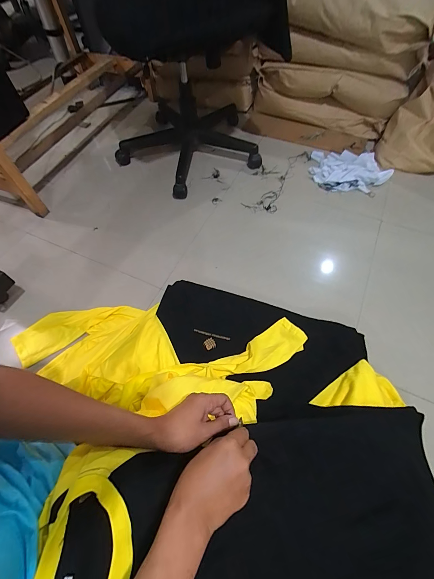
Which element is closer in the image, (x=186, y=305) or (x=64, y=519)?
(x=64, y=519)

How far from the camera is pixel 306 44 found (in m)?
1.019

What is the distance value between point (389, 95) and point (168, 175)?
0.944 m

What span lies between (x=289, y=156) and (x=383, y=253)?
57.7cm

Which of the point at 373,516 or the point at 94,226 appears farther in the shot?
the point at 94,226

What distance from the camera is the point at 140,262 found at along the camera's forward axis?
3.040ft

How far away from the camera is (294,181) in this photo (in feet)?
3.560

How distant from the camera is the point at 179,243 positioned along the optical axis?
959 millimetres

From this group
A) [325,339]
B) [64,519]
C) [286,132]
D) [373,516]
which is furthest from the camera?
[286,132]

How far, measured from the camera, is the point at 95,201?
110.9cm

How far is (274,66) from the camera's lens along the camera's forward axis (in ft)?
3.717

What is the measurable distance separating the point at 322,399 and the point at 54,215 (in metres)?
1.173

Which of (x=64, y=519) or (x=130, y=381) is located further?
(x=130, y=381)

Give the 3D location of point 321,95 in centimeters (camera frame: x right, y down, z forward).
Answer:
(44.8, -83.2, 114.1)

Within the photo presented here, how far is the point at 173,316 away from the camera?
737 mm

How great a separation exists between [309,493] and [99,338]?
0.611 meters

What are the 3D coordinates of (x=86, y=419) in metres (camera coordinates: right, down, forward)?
(-0.182, 0.181, 0.369)

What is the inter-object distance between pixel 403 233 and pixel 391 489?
31.64 inches

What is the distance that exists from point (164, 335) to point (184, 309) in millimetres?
109

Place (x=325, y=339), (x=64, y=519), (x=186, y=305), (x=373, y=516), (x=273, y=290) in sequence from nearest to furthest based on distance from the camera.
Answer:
(x=64, y=519)
(x=373, y=516)
(x=325, y=339)
(x=186, y=305)
(x=273, y=290)

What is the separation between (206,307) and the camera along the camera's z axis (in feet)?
2.506

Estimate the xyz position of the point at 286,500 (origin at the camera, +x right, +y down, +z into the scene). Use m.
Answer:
(0.116, 0.353, 0.445)

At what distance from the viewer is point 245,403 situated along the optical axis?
0.558 meters
